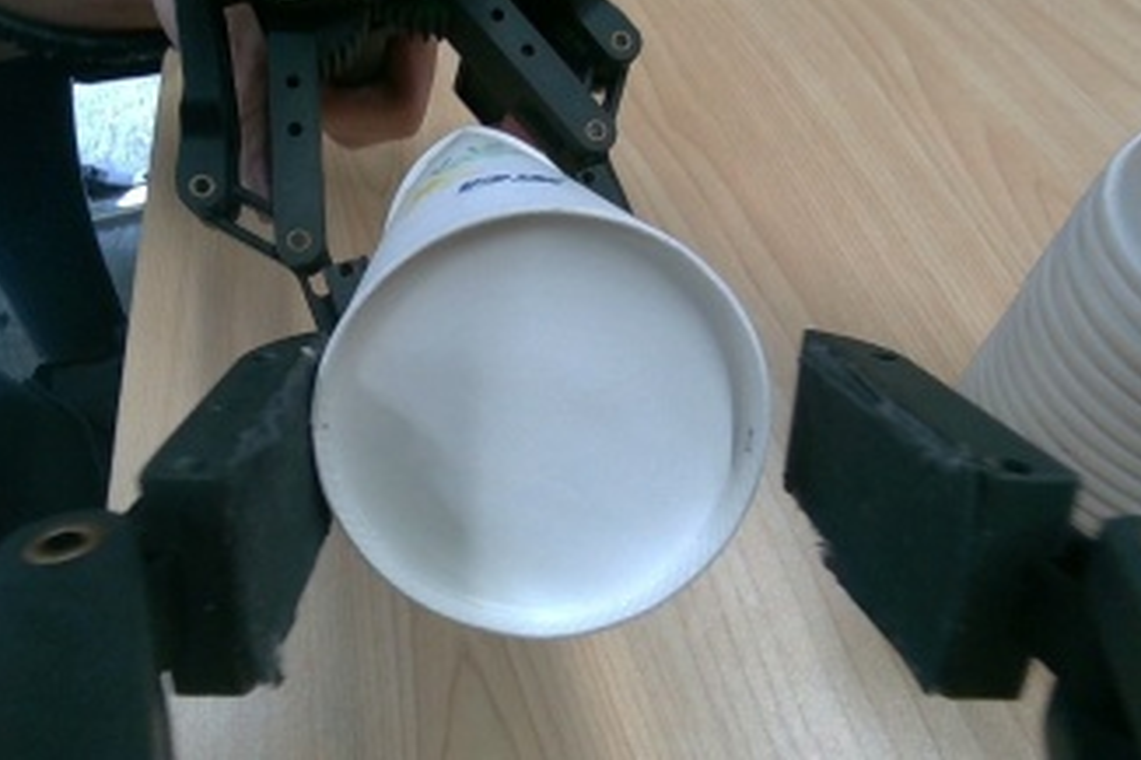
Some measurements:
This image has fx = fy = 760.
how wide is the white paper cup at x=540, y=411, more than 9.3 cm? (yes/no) no
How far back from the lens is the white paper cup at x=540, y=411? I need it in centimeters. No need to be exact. approximately 9 cm
